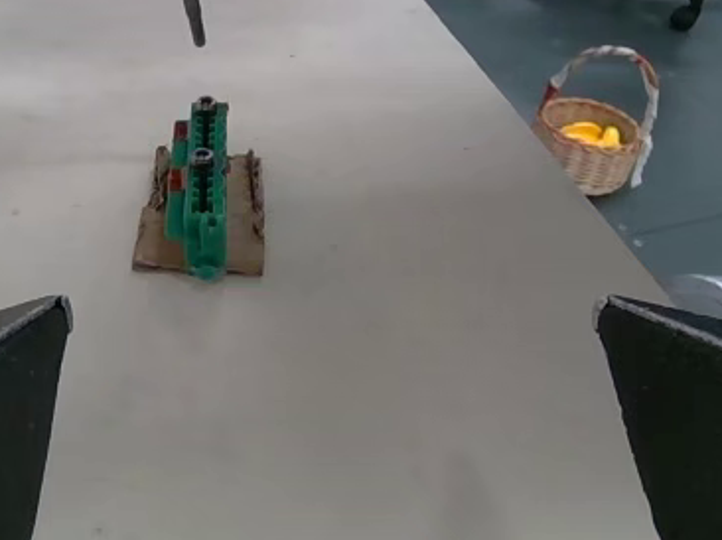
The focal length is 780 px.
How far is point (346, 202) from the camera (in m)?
0.18
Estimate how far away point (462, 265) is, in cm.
16.5
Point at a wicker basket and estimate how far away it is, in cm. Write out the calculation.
Pixel: (600, 172)
Opposite edges: (539, 109), (652, 129)
Apparent span = √((652 - 539)² + (129 - 109)²) = 115 px
True span ≈ 18.6 cm
Depth = focal length · true span / apparent span = 780 · 18.6 / 115 = 126.2 cm
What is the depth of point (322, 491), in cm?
12.5
